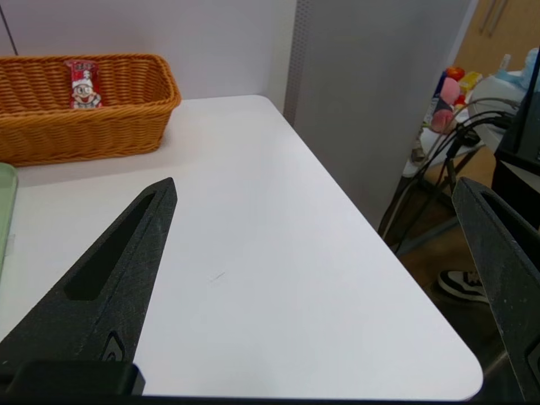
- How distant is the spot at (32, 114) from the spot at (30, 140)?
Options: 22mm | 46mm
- 46mm
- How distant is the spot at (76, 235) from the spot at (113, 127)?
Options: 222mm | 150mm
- 150mm
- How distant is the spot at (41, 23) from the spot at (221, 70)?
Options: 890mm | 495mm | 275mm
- 275mm
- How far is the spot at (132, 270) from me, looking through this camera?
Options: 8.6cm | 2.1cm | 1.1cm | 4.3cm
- 8.6cm
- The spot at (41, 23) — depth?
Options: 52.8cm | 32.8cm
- 52.8cm
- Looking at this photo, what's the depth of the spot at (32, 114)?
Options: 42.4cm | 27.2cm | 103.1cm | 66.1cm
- 42.4cm
